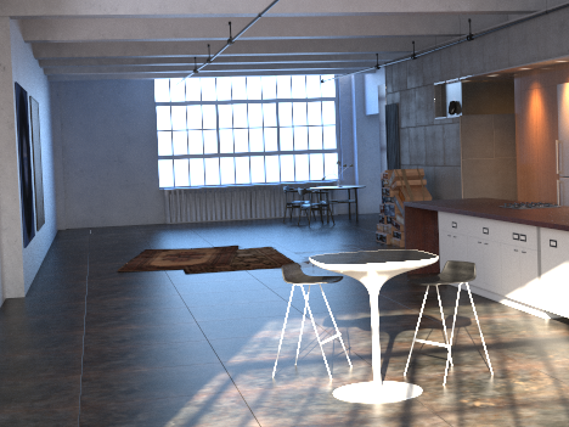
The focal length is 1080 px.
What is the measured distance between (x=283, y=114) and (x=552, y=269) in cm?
1802

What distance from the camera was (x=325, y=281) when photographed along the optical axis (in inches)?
314

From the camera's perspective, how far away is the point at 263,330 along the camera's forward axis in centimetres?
1028

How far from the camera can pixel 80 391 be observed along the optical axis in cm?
872

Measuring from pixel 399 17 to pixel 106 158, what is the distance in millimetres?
11388

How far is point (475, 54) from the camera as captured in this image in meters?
16.1

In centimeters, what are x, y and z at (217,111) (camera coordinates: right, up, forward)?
(-168, 255, 2706)

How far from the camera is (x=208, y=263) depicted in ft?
54.1

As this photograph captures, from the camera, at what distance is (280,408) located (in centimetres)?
715

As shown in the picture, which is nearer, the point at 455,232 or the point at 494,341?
the point at 494,341

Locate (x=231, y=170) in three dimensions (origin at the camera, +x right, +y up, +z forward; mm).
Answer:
(-1319, 1071, 27213)

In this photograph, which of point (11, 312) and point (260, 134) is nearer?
point (11, 312)

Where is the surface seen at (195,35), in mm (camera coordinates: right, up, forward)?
(-1364, 2722, 16614)

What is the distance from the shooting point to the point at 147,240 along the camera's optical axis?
2182cm

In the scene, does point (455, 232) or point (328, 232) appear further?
point (328, 232)

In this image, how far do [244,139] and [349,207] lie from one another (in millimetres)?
3507

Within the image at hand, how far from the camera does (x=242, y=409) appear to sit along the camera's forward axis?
7.18m

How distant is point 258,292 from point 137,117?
14.4 m

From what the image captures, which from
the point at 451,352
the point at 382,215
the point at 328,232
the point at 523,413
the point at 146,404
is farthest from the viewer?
the point at 328,232

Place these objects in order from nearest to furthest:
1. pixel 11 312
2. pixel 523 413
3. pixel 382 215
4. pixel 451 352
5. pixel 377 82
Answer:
pixel 523 413 < pixel 451 352 < pixel 11 312 < pixel 382 215 < pixel 377 82

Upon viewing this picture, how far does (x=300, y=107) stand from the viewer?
2743 cm

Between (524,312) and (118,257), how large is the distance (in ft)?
30.8

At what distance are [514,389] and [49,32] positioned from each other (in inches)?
433
